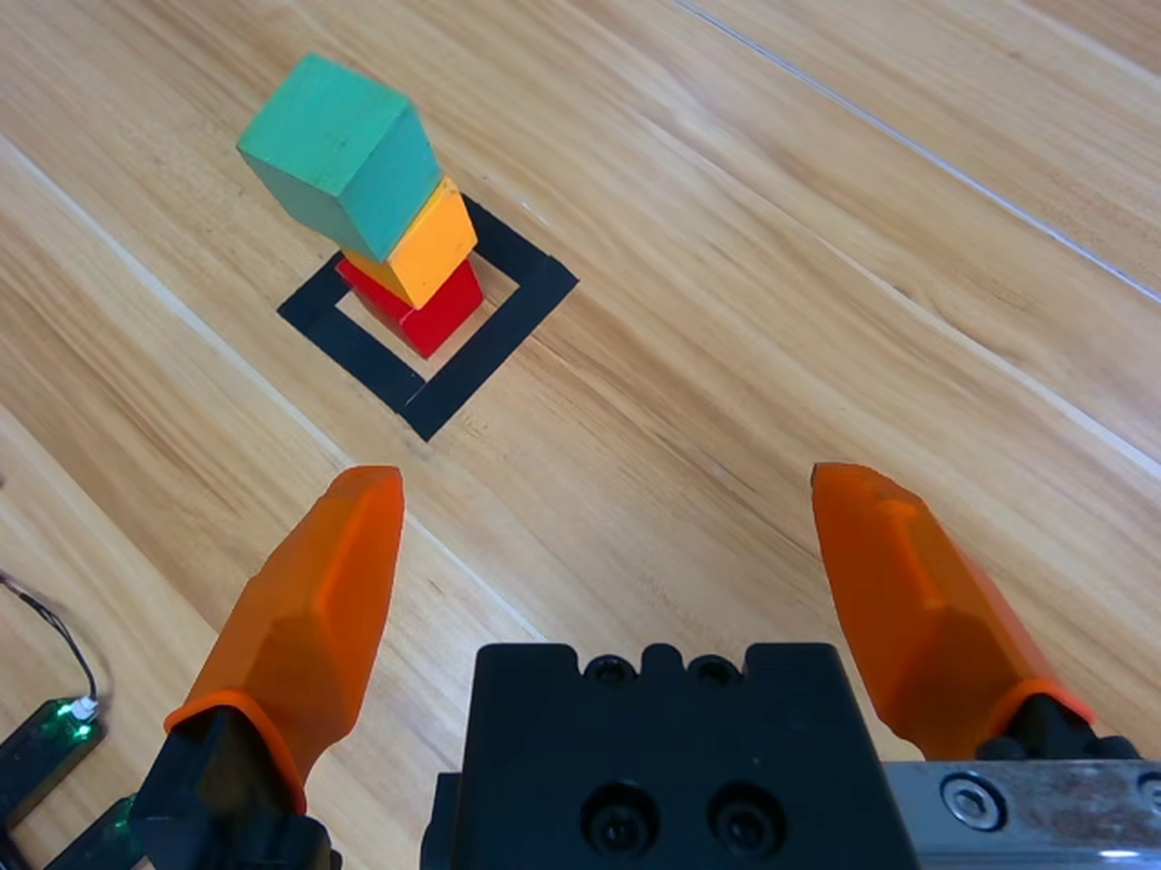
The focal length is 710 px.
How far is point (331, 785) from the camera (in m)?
0.283
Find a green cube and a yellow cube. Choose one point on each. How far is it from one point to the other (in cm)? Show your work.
Green cube: at (341, 154), depth ≈ 21.2 cm
Yellow cube: at (425, 245), depth ≈ 26.3 cm
Offset in the image plane ≈ 1.9 cm
Depth offset = 26.3 - 21.2 = 5.1 cm
Distance = √(offset in the image plane² + depth offset²) = √(1.9² + 5.1²) = 5.4 cm
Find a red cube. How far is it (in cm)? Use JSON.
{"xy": [421, 318], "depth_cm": 29.7}
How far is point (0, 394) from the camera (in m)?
0.336
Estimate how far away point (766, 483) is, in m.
0.302
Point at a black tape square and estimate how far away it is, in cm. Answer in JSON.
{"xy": [514, 310], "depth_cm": 32.9}
